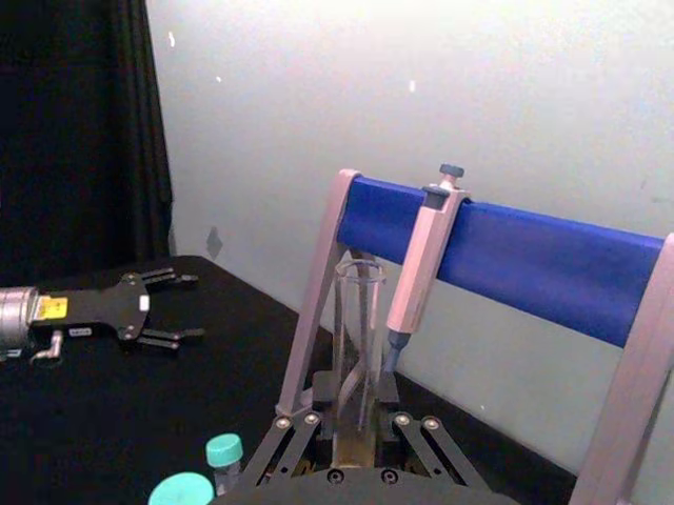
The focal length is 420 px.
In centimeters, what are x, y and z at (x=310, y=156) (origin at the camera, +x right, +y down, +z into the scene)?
(-3.6, -14.3, 61.2)

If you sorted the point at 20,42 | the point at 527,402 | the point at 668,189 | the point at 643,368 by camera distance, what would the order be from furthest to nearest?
the point at 20,42 > the point at 527,402 > the point at 668,189 > the point at 643,368

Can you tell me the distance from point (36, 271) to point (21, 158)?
0.24 m

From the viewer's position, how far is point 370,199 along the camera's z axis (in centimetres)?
39.6

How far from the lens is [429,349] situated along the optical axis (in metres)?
0.52

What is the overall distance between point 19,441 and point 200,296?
1.183ft

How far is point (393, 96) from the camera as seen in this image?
484mm

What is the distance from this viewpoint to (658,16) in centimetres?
30.3

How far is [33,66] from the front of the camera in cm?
80.9

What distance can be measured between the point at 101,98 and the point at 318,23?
0.61 m

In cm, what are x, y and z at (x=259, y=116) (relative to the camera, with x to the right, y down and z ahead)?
(-12.3, -22.5, 68.2)

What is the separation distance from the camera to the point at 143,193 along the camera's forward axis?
0.97 meters

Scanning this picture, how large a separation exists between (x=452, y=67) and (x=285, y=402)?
0.40 metres

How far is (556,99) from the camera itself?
0.36 m

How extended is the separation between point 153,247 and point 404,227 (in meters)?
0.83

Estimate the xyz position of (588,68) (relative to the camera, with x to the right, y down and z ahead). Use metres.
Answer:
(0.210, -0.152, 0.339)

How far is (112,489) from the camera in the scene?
1.186ft

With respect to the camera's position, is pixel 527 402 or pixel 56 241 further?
pixel 56 241

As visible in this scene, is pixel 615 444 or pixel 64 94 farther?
pixel 64 94

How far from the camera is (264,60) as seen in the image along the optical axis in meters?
0.64

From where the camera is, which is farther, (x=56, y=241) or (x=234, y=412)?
(x=56, y=241)

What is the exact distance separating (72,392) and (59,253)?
0.56m

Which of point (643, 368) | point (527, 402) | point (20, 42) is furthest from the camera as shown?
point (20, 42)
